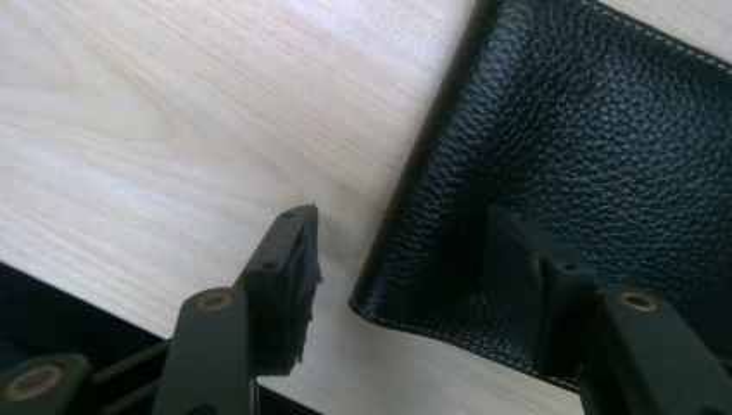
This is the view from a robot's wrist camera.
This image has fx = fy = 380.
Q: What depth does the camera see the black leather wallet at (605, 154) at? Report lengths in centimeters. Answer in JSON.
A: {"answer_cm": 10.8}
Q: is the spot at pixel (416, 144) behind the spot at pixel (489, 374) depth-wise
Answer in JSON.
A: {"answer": false}
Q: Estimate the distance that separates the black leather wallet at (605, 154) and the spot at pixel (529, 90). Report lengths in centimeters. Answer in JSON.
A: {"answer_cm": 3.0}
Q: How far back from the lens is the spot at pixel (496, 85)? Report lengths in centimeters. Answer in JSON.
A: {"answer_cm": 10.3}
